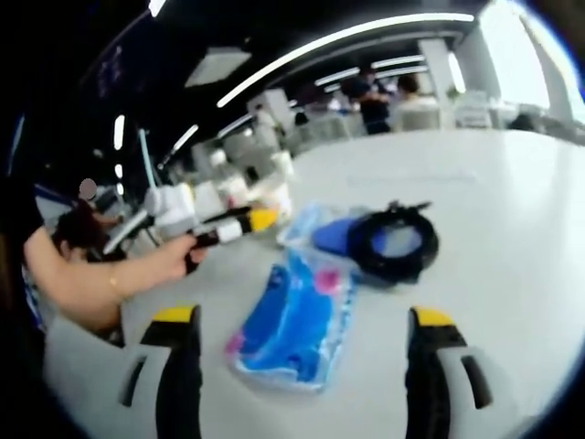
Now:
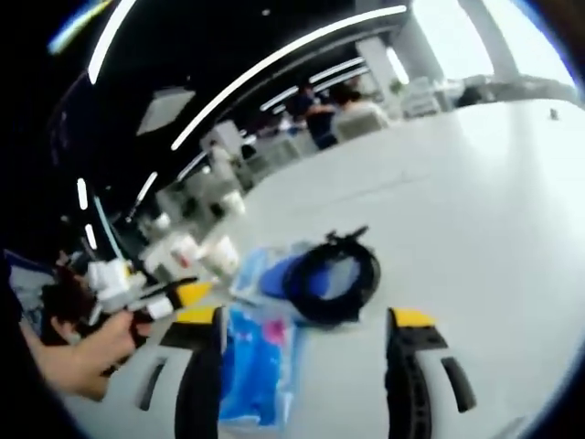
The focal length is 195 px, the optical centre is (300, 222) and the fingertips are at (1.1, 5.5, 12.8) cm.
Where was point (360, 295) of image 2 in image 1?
[421, 260]
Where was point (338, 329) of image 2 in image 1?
[391, 291]
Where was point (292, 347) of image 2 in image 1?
[346, 299]
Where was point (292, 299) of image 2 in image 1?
[352, 252]
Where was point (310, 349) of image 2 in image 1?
[360, 307]
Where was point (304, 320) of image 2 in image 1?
[361, 275]
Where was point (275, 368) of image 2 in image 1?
[323, 320]
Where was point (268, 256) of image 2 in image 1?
[322, 214]
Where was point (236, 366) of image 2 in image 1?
[284, 310]
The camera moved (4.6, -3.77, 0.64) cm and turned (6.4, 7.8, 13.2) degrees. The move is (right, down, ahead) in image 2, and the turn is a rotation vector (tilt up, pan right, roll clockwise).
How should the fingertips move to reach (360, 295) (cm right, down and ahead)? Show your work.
Same point in image 1: (421, 260)
Lens distortion: too large to triangulate
Estimated depth ≈ 15.9 cm
Right of the camera ≈ 5.3 cm
Down from the camera ≈ 6.5 cm
From the fingertips = (right, down, depth) − fingertips = (5.3, 6.5, 15.9) − (1.1, 5.5, 12.8) = (4.2, 1.0, 3.1) cm
Would the fingertips close on that exact spot? no
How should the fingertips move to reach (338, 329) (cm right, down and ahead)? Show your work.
Same point in image 1: (391, 291)
Lens distortion: too large to triangulate
Estimated depth ≈ 16.7 cm
Right of the camera ≈ 3.7 cm
Down from the camera ≈ 10.5 cm
From the fingertips = (right, down, depth) − fingertips = (3.7, 10.5, 16.7) − (1.1, 5.5, 12.8) = (2.6, 5.0, 3.9) cm
Would the fingertips close on that exact spot? no
